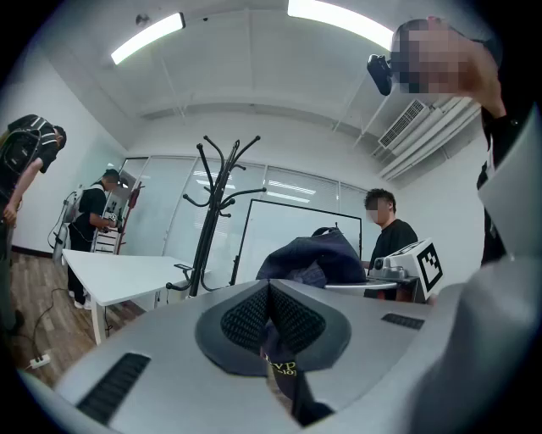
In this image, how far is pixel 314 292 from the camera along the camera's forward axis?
0.272 feet

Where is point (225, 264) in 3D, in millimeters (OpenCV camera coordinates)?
(-516, 551, 1394)

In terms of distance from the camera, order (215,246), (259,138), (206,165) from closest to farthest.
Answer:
(206,165) → (259,138) → (215,246)

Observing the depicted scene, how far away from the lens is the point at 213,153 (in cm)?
173.2

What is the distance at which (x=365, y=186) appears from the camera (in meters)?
1.766

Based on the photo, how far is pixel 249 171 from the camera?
5.590 ft

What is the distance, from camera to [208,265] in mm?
1368

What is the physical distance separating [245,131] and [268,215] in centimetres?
157.4

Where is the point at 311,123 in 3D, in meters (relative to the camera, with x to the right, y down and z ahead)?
(0.750, -1.707, 1.974)

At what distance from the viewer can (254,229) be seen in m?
1.181

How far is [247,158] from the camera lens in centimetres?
173.7

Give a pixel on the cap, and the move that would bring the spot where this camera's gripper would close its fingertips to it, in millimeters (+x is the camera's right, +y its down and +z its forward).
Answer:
(316,275), offset (50, 20, 38)

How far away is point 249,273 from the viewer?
3.516 ft

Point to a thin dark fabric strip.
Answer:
(284, 369)

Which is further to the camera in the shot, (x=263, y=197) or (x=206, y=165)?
(x=263, y=197)

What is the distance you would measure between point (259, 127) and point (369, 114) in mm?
1846

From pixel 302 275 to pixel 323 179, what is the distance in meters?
1.856

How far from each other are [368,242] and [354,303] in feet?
6.892

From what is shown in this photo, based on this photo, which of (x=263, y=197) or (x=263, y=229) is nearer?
(x=263, y=229)
